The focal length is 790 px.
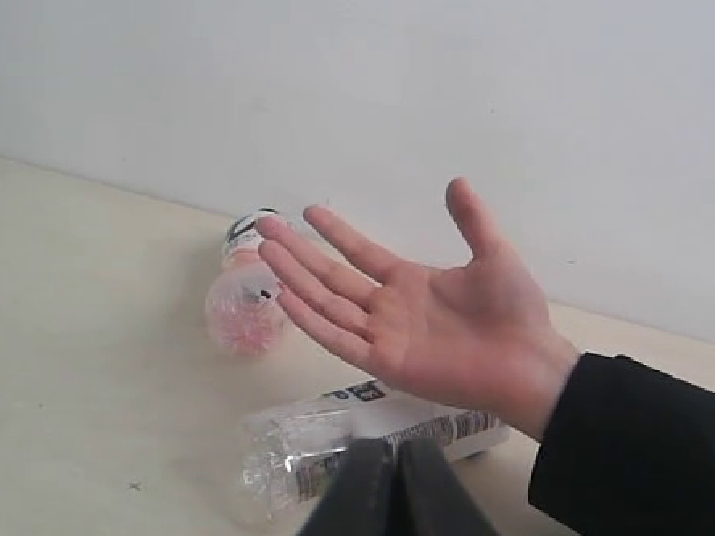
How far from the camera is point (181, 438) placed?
1.676ft

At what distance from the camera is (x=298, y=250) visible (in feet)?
1.491

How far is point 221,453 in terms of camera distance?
1.643ft

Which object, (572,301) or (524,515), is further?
(572,301)

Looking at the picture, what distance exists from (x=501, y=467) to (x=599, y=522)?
0.538 ft

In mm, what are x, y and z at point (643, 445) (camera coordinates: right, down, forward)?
(120, 75, 330)

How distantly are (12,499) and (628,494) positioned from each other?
331mm

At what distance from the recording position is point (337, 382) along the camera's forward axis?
1.902 feet

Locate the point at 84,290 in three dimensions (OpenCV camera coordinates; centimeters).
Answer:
(-22.8, 1.9, 67.7)

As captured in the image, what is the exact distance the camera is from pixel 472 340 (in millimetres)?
387

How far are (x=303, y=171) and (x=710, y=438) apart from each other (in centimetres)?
52.6

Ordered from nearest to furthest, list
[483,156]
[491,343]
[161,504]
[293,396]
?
[491,343] → [161,504] → [293,396] → [483,156]

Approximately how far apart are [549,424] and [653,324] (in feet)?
1.242

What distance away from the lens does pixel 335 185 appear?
77.1 centimetres

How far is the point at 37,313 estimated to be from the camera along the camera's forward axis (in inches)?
25.06

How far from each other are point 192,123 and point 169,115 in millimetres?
27

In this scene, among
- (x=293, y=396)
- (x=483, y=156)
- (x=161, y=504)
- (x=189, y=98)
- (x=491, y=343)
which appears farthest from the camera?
(x=189, y=98)

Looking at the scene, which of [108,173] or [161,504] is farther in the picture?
[108,173]

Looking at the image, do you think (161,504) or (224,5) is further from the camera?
(224,5)

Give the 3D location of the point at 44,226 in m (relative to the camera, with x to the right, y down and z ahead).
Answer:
(-0.301, -0.040, 0.783)

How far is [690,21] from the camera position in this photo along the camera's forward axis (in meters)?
0.578

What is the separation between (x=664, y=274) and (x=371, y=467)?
616 millimetres

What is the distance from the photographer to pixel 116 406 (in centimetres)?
53.7
